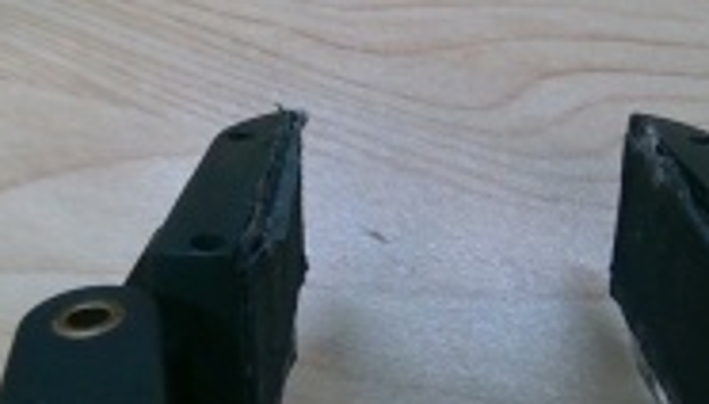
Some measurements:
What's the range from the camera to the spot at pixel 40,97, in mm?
140 mm.
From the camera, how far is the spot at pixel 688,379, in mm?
About 84 mm from the camera.
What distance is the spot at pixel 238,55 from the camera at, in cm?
Maybe 14.0 cm.
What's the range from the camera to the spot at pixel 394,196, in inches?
4.9 in.
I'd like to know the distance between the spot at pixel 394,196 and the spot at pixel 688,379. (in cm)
About 5.3 cm apart.
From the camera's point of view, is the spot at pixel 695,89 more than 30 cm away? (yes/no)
No
